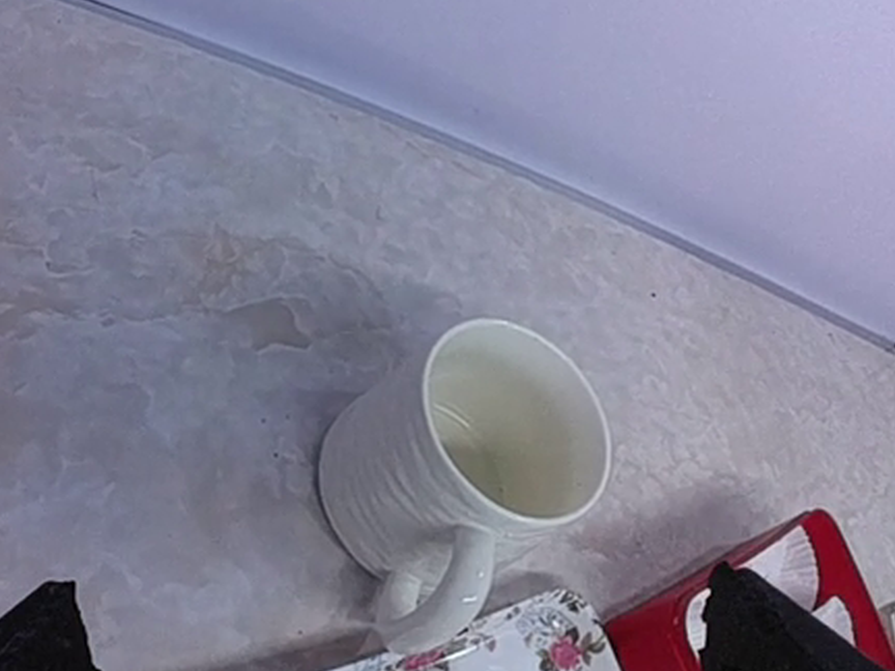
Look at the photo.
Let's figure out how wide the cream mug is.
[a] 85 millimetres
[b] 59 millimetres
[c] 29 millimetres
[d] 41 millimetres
a
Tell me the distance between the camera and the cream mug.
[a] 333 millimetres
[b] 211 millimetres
a
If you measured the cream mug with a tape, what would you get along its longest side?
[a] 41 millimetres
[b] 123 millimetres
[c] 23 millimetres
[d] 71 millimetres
b
